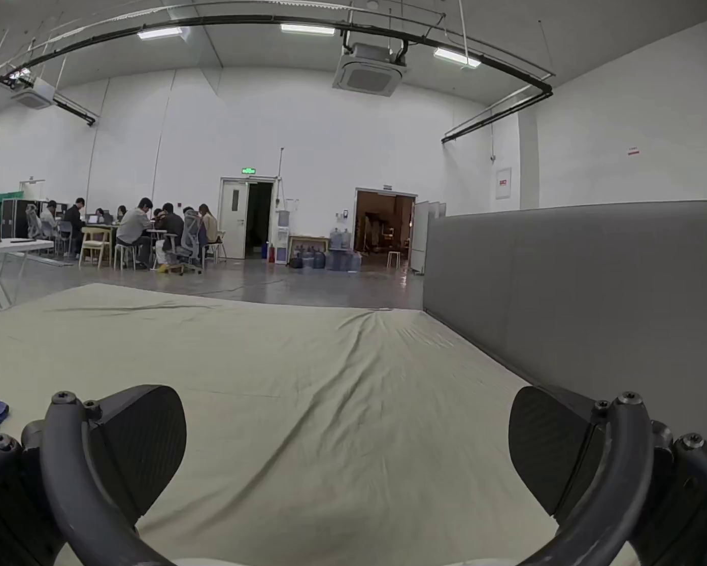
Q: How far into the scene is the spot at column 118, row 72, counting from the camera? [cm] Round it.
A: Roughly 490 cm.
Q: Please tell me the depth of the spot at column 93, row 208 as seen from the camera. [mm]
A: Roughly 5743 mm.
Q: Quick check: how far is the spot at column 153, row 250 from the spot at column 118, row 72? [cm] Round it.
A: Roughly 640 cm.
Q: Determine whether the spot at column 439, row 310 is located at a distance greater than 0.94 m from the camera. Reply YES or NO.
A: YES.
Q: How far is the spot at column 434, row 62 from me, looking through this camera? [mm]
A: Roughly 5518 mm.
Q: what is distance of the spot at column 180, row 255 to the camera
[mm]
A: Roughly 4190 mm.
